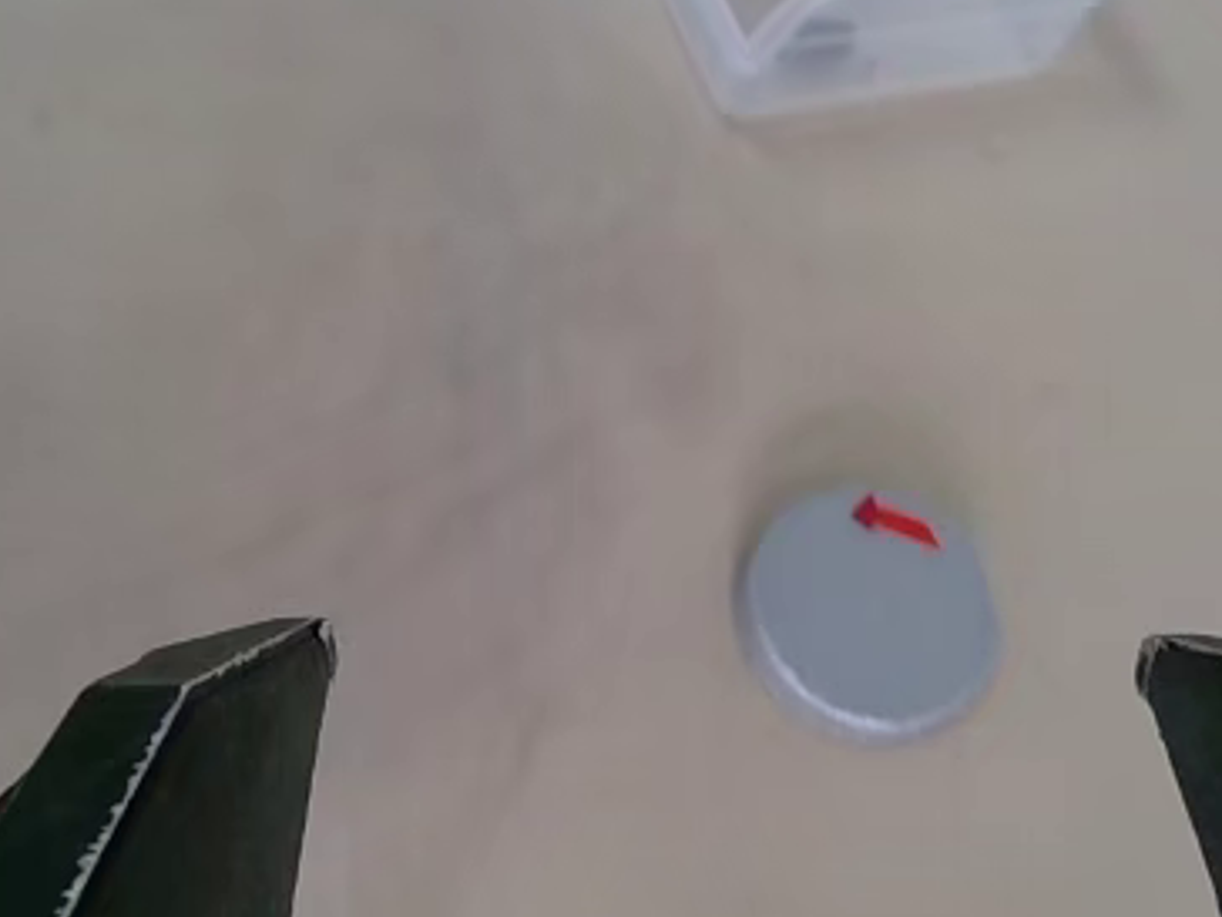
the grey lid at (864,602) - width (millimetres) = 53
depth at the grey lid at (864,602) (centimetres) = 27
